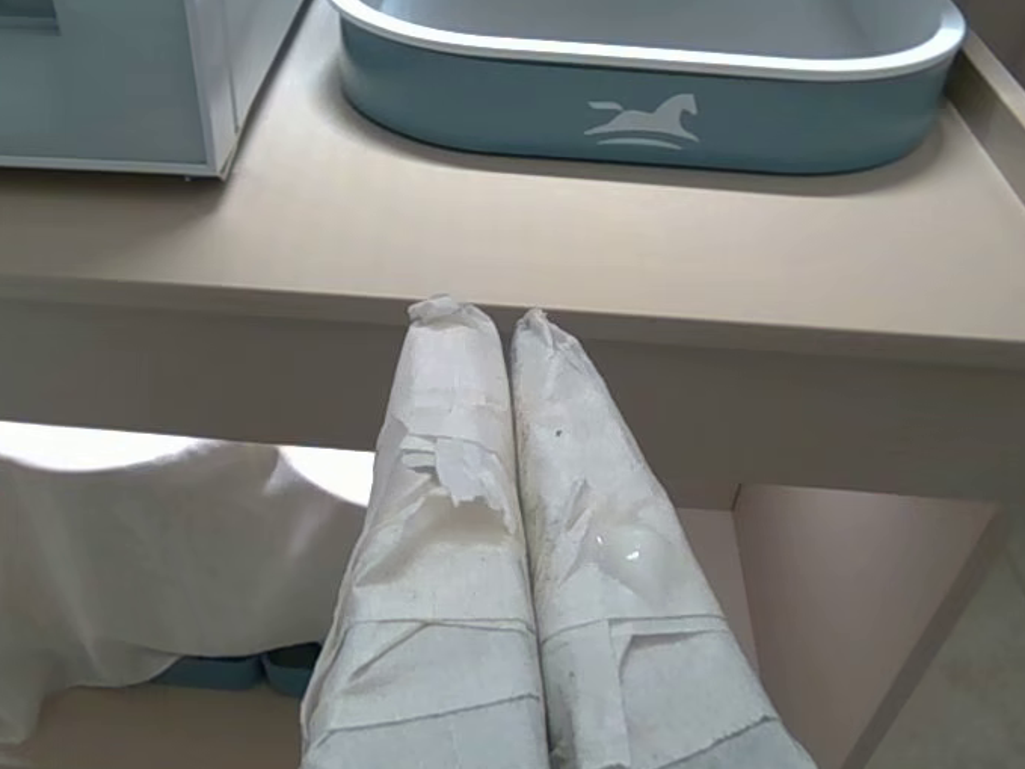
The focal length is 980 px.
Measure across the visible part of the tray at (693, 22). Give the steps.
Physical size ≈ 32.9 cm
Opposite edges: (331, 0), (962, 40)
Size in pixels = √((962 − 331)² + (40 − 0)²) = 632 px
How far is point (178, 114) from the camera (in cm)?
45.0
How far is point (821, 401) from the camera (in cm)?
44.7
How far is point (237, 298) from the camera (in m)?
0.433
